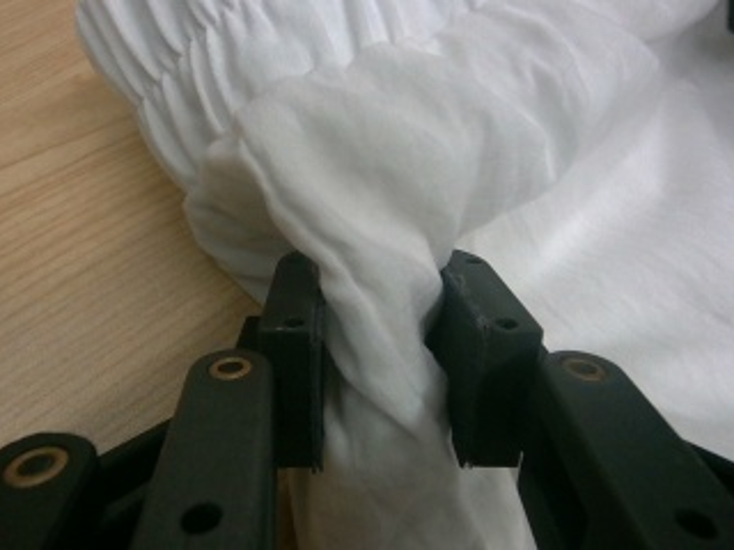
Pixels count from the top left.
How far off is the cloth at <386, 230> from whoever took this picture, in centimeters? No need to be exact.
That's 9 centimeters.
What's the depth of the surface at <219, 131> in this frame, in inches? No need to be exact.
It's roughly 4 inches from the lens.
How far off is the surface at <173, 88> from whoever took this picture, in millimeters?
It's roughly 99 millimeters from the lens.
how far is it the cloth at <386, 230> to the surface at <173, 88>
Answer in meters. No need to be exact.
Roughly 0.05 meters in a straight line.
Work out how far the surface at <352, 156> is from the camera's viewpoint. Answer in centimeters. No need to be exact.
It's about 9 centimeters away.
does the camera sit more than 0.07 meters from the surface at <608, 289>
Yes
